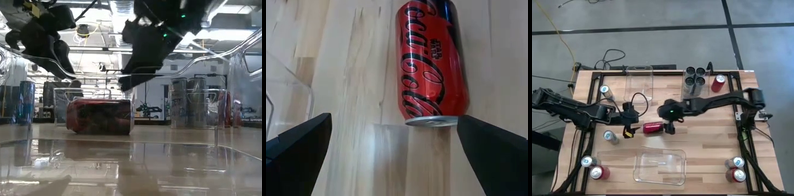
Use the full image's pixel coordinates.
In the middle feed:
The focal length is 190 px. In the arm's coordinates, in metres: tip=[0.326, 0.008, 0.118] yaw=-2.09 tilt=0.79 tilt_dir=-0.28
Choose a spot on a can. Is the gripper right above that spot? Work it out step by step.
Can: at (431, 61)
Going straight down, the gripper lands at: (411, 148)
Gap right in the image ≈ 0.027 m
Gap up in the image ≈ 0.060 m
Image right, in the arm's axes = (cos(yaw), sin(yaw)) = (cos(-2.09), sin(-2.09)) = (-0.496, -0.868)
Image up, in the arm's axes = (-sin(yaw), cos(yaw)) = (0.868, -0.496)
Move = gap right · image right + gap up · image up = 0.027 · (-0.496, -0.868) + 0.060 · (0.868, -0.496) = (0.039, -0.053) m
Goal = tip + move = (0.326, 0.008) + (0.039, -0.053) = (0.365, -0.045) m
Distance to move = √(0.039² + (-0.053)²) = 0.066 m
Lined up (within 0.02 m)? 0.066 ≥ 0.02, so no
